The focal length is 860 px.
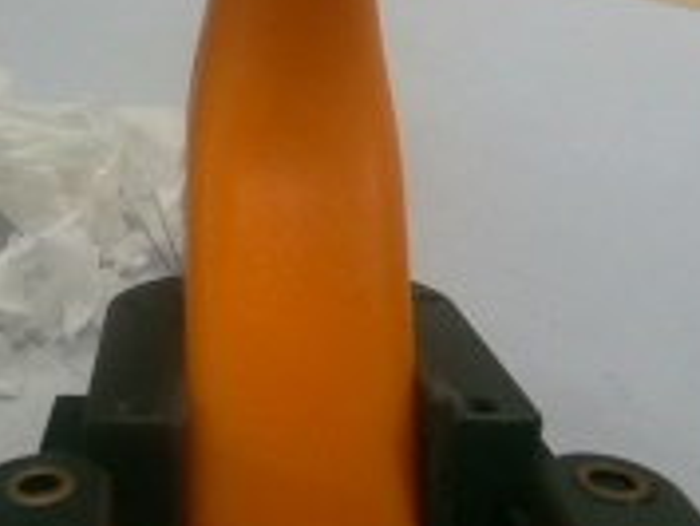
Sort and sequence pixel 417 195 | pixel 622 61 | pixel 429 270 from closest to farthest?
pixel 429 270 → pixel 417 195 → pixel 622 61

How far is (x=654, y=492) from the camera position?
0.241 ft

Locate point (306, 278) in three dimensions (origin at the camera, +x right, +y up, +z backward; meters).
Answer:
(-0.004, -0.001, -0.081)

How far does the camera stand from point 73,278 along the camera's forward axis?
0.243 metres

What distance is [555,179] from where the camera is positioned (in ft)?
1.007

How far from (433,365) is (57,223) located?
0.646ft

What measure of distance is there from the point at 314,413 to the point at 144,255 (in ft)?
0.659

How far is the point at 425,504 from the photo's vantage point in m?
0.079

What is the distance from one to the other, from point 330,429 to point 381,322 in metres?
0.011

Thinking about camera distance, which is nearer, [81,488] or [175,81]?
[81,488]

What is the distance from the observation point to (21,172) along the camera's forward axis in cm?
25.7

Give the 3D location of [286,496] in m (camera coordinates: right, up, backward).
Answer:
(-0.006, -0.021, -0.075)

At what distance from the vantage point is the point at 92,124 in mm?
272

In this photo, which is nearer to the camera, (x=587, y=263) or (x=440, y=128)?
(x=587, y=263)

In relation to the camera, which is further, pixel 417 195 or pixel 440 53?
pixel 440 53

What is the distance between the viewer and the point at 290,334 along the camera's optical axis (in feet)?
0.262

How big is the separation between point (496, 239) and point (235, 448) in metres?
0.216

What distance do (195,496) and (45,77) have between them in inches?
13.22

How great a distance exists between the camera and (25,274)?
0.237 m

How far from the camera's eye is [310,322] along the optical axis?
8.0cm

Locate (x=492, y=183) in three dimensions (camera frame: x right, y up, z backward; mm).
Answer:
(47, 27, -306)

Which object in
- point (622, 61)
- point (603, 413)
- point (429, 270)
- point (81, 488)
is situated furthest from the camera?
point (622, 61)
